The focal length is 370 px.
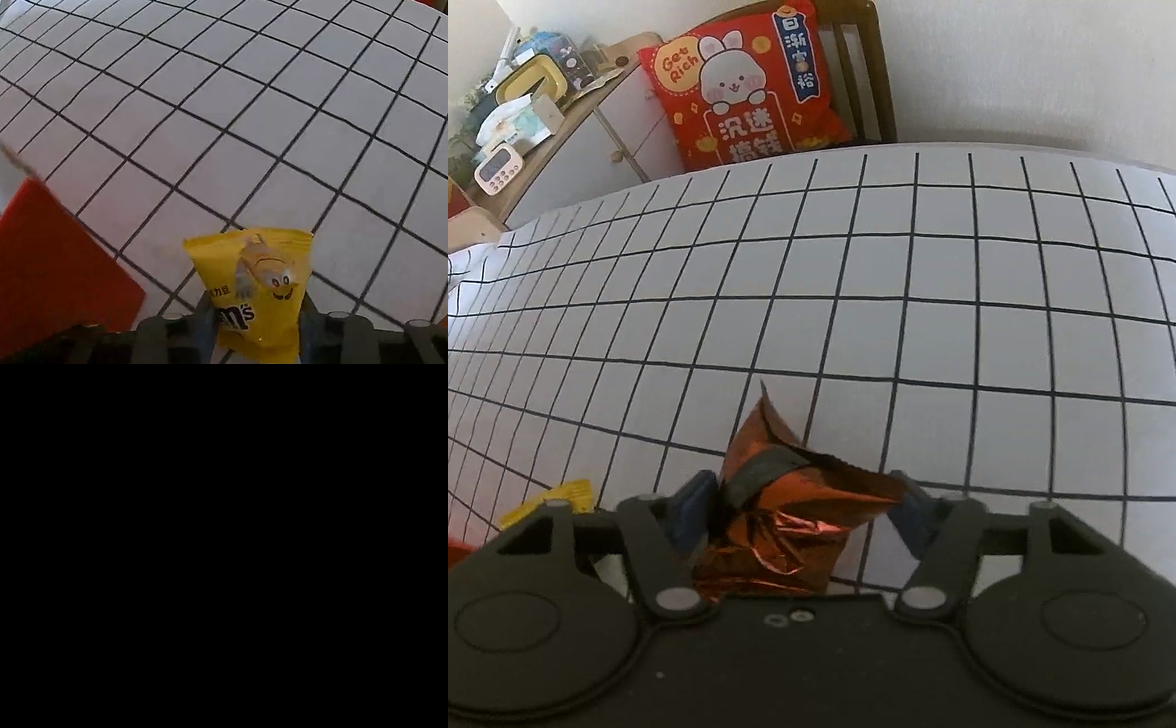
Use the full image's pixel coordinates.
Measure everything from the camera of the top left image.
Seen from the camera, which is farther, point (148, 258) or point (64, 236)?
point (148, 258)

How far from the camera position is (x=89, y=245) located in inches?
4.48

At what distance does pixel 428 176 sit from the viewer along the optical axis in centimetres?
19.5

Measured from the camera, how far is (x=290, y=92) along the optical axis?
23.6 centimetres

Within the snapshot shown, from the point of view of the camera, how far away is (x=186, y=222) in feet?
0.64

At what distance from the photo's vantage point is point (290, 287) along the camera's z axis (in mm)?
119

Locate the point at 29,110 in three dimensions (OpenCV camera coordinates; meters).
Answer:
(-0.150, -0.056, 0.254)

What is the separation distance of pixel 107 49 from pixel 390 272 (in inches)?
10.30

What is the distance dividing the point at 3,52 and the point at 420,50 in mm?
382

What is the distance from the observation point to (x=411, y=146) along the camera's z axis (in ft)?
0.68

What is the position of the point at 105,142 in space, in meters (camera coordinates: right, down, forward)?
(-0.075, -0.026, 0.228)

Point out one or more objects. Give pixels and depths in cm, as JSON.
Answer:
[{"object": "yellow candy packet", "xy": [259, 306], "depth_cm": 11.9}, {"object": "checked counter", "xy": [259, 104], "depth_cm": 23.2}, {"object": "red box", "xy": [27, 276], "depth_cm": 8.8}]

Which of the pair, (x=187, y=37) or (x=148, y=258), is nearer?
(x=148, y=258)

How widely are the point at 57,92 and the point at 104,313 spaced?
7.56 inches

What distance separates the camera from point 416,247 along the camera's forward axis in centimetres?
17.4

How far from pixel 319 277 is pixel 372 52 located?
0.591 ft

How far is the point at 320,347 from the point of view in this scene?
0.288 ft

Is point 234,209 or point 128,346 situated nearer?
point 128,346
